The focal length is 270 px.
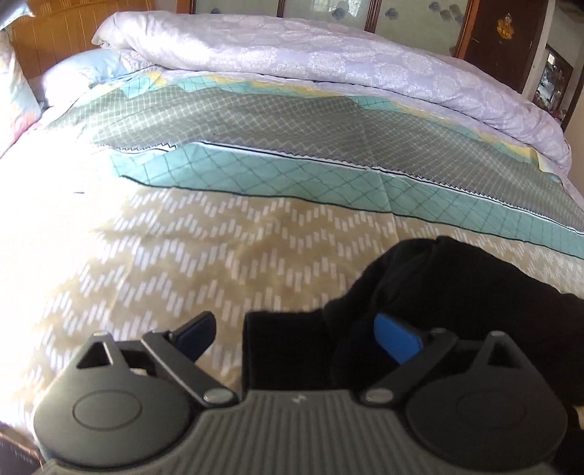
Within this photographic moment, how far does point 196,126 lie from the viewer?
25.8 centimetres

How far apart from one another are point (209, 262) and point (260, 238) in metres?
0.038

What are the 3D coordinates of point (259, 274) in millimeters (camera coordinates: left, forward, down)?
(24, 164, 14)

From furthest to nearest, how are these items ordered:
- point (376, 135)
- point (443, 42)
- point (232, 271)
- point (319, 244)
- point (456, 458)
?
point (443, 42) > point (376, 135) > point (319, 244) > point (232, 271) > point (456, 458)

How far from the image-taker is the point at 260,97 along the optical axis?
0.318 meters

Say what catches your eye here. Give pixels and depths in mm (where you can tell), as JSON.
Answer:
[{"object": "bedspread", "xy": [219, 256], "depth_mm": 167}, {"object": "pants", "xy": [456, 303]}]

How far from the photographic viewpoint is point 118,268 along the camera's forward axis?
0.481 feet

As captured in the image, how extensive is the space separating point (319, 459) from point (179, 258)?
14.8 cm

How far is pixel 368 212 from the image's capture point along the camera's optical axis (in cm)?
21.8

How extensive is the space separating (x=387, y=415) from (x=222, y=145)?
0.254 metres

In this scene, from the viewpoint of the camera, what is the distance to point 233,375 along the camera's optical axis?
0.404 ft

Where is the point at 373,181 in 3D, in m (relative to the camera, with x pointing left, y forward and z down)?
(-0.071, 0.248, -0.067)

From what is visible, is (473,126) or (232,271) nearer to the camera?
(232,271)

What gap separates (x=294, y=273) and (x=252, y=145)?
0.147m

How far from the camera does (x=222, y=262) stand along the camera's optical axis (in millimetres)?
165

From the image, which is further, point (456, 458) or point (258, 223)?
point (258, 223)

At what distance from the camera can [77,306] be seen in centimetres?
12.4

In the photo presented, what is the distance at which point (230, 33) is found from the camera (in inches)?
20.12
